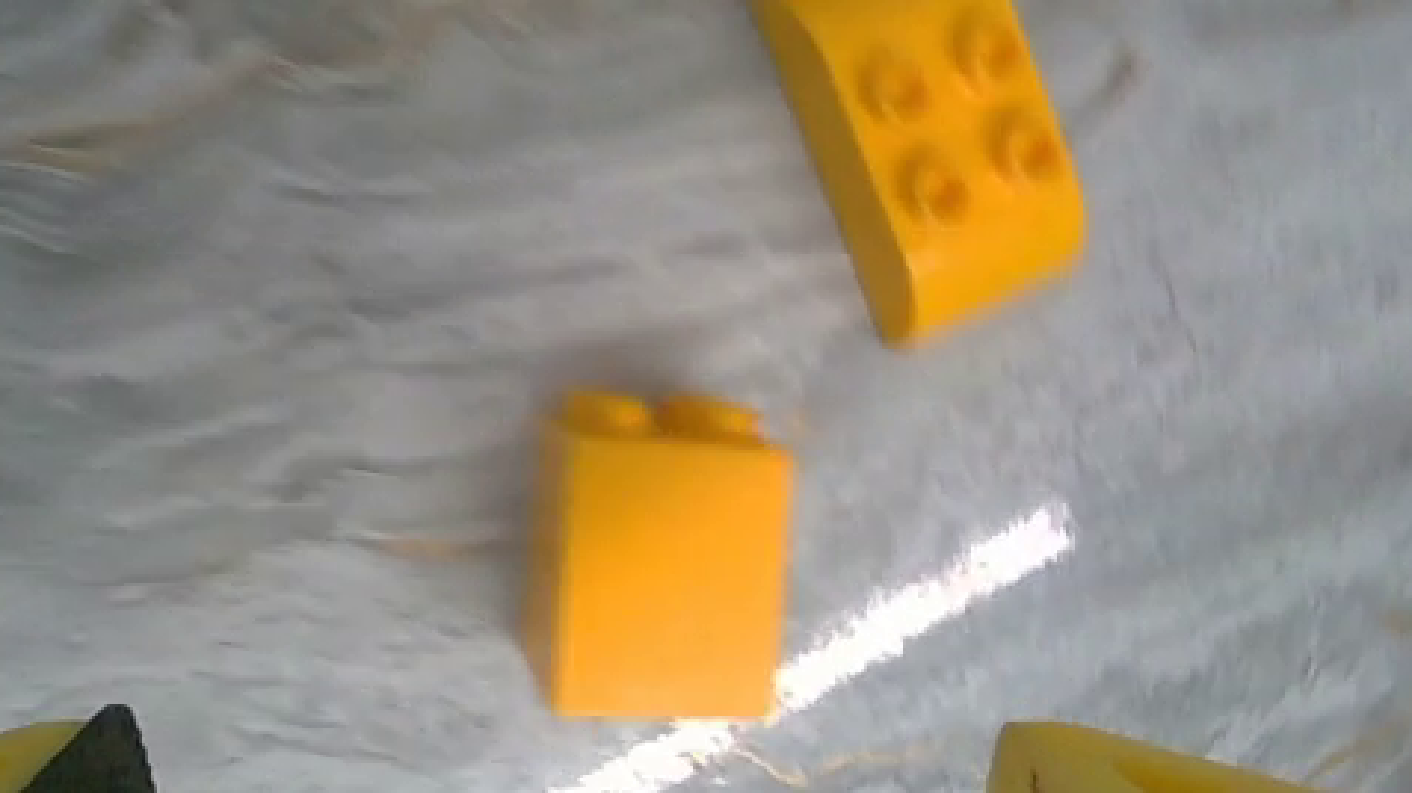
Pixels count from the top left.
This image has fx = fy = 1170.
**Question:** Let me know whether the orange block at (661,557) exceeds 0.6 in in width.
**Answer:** yes

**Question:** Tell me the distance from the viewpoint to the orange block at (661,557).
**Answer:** 15.8 cm

